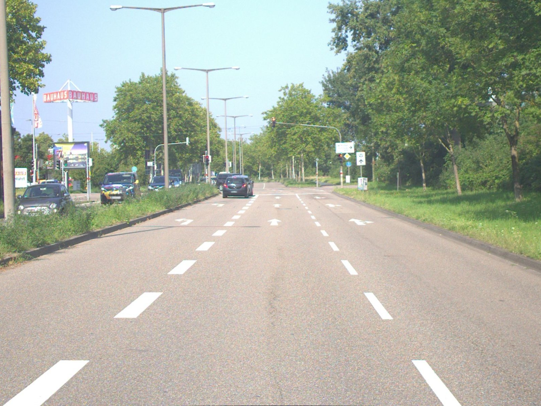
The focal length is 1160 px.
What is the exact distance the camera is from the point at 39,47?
174ft

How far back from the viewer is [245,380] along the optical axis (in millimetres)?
9116

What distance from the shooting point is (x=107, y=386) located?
885 centimetres

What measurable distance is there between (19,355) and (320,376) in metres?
2.79

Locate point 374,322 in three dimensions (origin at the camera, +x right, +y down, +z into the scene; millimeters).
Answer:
(1162, 1330, 12946)

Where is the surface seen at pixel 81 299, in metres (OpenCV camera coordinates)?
(-2.47, 1.25, 15.14)

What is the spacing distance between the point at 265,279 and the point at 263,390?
9412mm

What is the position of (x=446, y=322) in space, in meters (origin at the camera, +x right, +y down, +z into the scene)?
(1.95, 1.32, 12.85)

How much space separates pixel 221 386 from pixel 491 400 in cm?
203

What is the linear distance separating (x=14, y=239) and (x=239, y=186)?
57.0 metres

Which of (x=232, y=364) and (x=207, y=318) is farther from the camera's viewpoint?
(x=207, y=318)

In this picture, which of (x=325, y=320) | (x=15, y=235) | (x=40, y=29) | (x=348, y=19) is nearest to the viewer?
(x=325, y=320)

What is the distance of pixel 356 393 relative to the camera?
8.64 m

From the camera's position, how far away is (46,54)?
53445mm

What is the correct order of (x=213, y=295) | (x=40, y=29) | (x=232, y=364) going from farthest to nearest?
(x=40, y=29), (x=213, y=295), (x=232, y=364)

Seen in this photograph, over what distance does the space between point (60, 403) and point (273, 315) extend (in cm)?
555

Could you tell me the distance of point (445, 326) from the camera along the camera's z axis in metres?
12.5

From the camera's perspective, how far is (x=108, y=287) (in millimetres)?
16728

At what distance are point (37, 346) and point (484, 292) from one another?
7475 mm

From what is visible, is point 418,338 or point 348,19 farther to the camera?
point 348,19

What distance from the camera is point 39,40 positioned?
54.6m

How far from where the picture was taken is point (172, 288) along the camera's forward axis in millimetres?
16805

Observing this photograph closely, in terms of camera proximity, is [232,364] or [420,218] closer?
[232,364]
